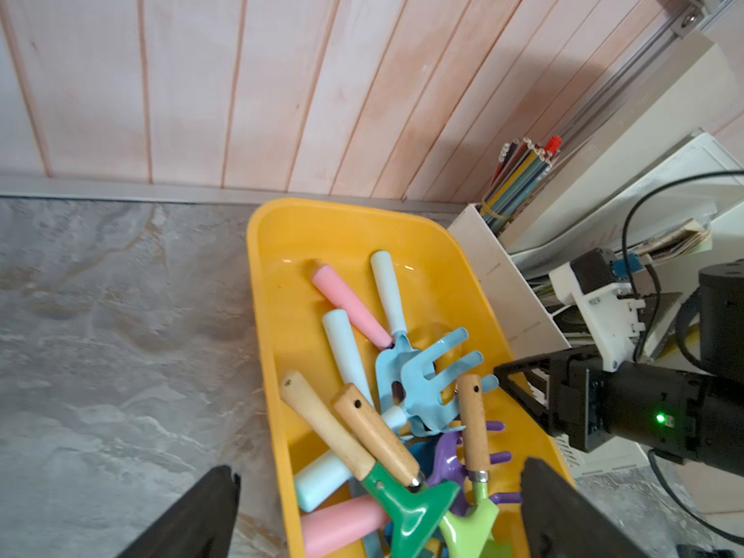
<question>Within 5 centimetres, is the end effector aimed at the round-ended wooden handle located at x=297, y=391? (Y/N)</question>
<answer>N.</answer>
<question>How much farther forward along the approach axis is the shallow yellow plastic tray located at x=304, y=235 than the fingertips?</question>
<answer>23.1 centimetres.</answer>
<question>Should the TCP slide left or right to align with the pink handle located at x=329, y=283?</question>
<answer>Left.</answer>
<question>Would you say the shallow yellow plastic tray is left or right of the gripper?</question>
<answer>Left.</answer>
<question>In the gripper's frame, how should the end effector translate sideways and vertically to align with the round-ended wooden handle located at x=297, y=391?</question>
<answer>5.6 centimetres left; 7.3 centimetres down.</answer>
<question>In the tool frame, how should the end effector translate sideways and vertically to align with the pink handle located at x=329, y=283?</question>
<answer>4.6 centimetres left; 4.5 centimetres down.</answer>
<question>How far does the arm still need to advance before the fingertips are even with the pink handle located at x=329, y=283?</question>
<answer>21.7 centimetres.</answer>
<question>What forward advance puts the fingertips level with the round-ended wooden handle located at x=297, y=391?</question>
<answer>11.0 centimetres.</answer>
